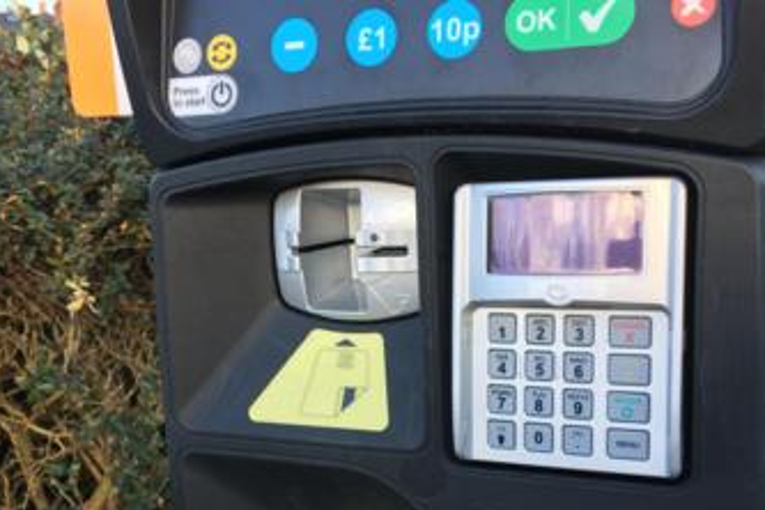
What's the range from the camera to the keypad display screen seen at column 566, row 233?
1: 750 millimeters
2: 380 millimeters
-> 1: 750 millimeters
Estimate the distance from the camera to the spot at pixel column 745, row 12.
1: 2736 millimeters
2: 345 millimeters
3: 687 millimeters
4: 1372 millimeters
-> 3: 687 millimeters
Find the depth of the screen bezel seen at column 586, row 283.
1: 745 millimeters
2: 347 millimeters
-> 1: 745 millimeters
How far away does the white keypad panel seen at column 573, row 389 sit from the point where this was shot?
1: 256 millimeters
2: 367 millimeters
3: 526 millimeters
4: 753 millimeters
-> 4: 753 millimeters
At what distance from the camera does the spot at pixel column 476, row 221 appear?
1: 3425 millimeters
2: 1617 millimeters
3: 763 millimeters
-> 3: 763 millimeters
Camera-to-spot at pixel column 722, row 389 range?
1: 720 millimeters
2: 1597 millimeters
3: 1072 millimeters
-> 1: 720 millimeters
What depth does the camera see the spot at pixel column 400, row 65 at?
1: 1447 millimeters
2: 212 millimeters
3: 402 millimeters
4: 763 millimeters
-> 4: 763 millimeters
